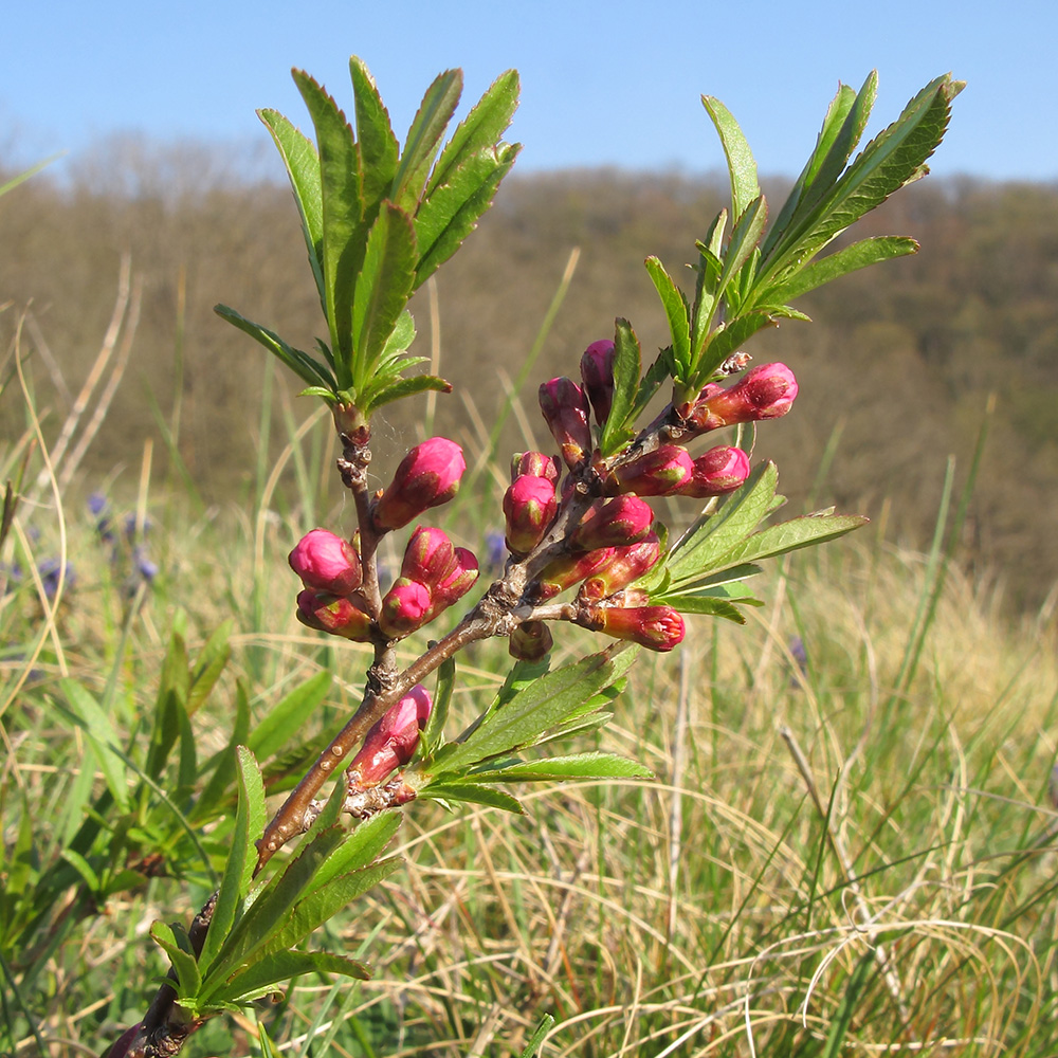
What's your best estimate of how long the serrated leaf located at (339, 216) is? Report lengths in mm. Around 32 millimetres long.
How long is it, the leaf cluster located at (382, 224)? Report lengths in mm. I'd guess 37 millimetres.
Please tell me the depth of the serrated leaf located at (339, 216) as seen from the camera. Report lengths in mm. Maybe 150 millimetres.
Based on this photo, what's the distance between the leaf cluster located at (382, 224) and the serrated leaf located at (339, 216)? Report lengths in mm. 9 millimetres
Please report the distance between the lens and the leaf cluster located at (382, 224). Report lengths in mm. 143 millimetres, roughly.
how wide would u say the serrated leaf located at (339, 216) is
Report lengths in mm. I'd put it at 5 millimetres.
